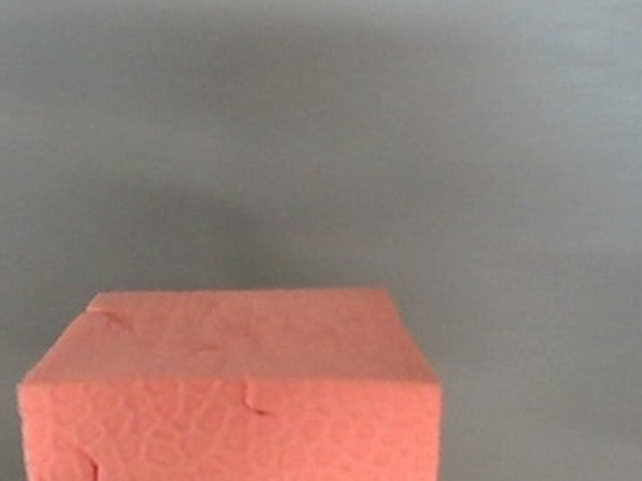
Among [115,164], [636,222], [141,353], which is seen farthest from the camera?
[115,164]

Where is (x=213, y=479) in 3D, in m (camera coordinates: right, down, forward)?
(-0.015, 0.033, 0.125)

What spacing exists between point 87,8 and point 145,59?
0.03 m

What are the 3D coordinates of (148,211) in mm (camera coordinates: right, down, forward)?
(-60, -10, 314)

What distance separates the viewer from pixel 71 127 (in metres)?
0.31

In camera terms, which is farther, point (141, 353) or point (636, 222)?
point (636, 222)

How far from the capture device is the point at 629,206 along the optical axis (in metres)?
0.29

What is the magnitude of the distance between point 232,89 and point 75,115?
0.186ft

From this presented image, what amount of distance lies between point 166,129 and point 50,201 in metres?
0.05

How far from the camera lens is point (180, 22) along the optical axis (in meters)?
0.30

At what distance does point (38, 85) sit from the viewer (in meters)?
0.31

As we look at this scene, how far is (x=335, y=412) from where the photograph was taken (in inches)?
4.90

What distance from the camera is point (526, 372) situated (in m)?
0.31

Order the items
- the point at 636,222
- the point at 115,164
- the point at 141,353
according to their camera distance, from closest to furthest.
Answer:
the point at 141,353, the point at 636,222, the point at 115,164

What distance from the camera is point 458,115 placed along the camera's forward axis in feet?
0.96

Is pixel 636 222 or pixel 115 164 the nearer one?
pixel 636 222

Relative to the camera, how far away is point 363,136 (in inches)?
11.73

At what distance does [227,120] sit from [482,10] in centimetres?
9.0

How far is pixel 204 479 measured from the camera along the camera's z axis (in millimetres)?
125

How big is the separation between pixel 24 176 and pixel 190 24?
8.1cm

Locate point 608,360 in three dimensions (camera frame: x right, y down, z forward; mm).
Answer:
(95, 40, 302)

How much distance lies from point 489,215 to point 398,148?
0.04 metres
